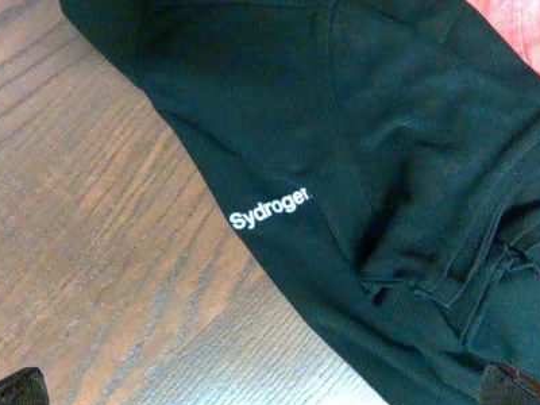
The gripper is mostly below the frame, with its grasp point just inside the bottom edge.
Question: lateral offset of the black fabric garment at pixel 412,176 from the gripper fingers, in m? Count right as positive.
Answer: +0.10

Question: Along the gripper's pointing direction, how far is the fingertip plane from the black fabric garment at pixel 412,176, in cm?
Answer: 21

